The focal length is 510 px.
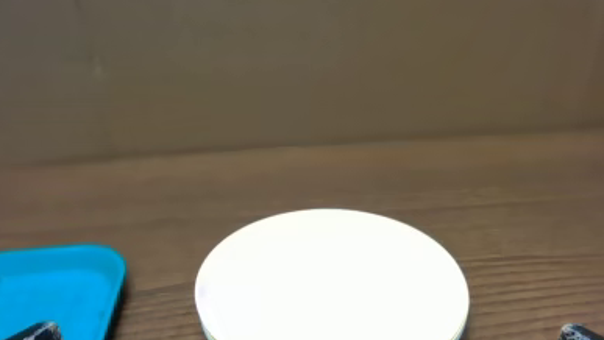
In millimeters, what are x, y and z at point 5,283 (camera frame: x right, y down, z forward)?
(-237, 91, 405)

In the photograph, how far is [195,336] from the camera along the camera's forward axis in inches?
13.60

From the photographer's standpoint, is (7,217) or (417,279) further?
(7,217)

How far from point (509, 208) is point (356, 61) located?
0.24m

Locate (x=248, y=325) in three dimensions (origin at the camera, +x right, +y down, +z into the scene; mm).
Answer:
(-35, 102, 334)

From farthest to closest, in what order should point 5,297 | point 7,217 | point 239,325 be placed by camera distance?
point 7,217 > point 5,297 > point 239,325

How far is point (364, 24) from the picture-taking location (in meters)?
0.56

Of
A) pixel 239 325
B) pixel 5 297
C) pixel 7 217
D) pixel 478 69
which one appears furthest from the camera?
pixel 478 69

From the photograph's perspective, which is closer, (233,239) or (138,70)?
(233,239)

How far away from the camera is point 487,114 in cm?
62.1

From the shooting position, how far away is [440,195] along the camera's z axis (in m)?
0.49

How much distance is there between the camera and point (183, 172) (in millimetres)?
573

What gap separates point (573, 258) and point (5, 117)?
1.998 feet

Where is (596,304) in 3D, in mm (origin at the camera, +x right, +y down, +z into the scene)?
(206, 94, 350)

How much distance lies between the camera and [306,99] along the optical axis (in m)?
0.60

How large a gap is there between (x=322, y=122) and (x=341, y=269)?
269 mm

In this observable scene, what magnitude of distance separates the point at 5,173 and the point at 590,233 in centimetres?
62.0

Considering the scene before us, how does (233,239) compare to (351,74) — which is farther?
(351,74)

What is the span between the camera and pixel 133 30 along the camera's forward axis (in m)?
0.55

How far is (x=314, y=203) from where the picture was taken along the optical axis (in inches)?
19.50

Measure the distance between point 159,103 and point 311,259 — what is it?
0.31 meters

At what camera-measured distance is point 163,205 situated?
1.670ft

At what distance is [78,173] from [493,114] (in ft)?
1.65
